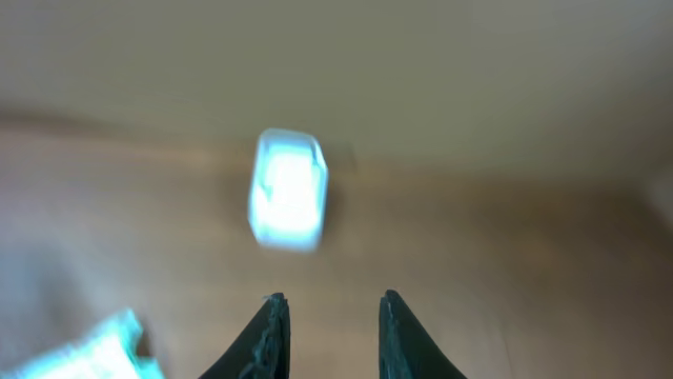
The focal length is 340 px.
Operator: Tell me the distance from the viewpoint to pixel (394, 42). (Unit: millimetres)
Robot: 434 mm
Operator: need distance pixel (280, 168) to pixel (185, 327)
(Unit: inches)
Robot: 9.2 in
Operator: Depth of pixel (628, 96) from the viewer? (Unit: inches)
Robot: 20.6 in
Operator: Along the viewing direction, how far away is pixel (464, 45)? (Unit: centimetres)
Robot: 44.1 cm
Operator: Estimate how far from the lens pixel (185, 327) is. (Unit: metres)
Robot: 0.412 m
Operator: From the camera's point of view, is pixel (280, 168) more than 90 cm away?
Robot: no
